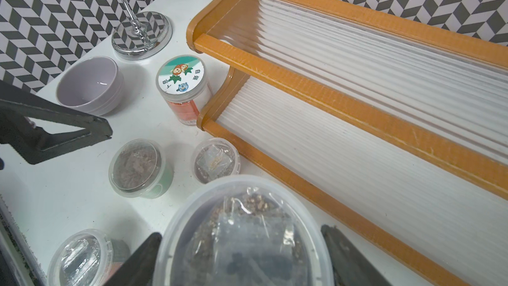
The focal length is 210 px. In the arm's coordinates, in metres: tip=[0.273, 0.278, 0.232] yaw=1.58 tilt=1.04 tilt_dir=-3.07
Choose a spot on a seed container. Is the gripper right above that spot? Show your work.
Seed container: at (244, 241)
Going straight down, the gripper lands at: (238, 237)
Offset right in the image ≈ 0.003 m
Offset up in the image ≈ -0.002 m
Image right, in the arm's axes = (cos(yaw), sin(yaw)) = (cos(1.58), sin(1.58)) = (-0.009, 1.000)
Image up, in the arm's axes = (-sin(yaw), cos(yaw)) = (-1.000, -0.009)
Move = offset right * image right + offset up * image up = 0.003 * (-0.009, 1.000) + (-0.002) * (-1.000, -0.009) = (0.002, 0.003) m
Goal = tip + move = (0.273, 0.278) + (0.002, 0.003) = (0.275, 0.281) m
Length of the move = sqrt(0.002^2 + 0.003^2) = 0.004 m
Lined up (within 0.02 m)? 0.004 < 0.02, so yes
